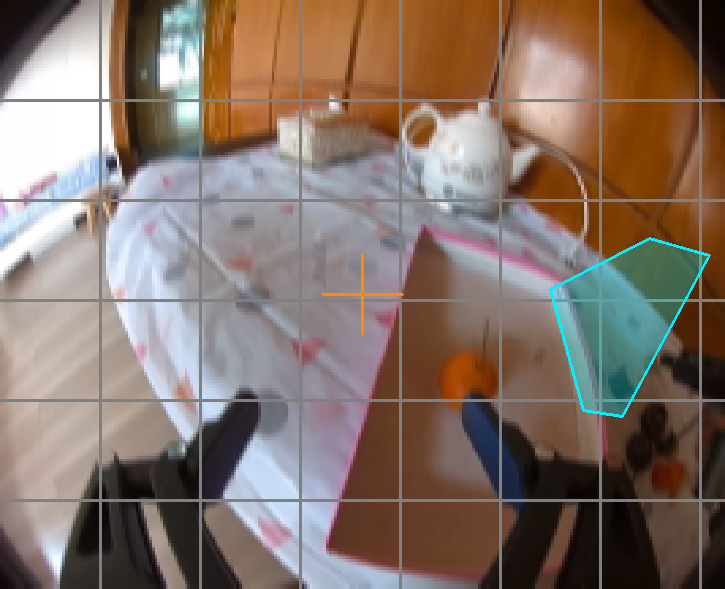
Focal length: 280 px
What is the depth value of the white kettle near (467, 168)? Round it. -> Its depth is about 35 cm.
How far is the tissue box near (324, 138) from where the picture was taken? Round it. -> It's roughly 43 cm from the lens.
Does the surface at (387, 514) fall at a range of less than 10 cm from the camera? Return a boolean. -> false
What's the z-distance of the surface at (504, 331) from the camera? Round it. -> It's 23 cm away.
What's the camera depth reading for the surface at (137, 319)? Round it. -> Depth: 21 cm.
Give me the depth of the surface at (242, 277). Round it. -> Close to 24 cm.
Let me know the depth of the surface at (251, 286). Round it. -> Somewhere near 23 cm.
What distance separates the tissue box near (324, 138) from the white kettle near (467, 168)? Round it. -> Looks like 26 cm.
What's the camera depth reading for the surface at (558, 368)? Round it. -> I'd estimate 21 cm.
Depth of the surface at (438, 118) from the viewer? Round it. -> 35 cm from the camera.
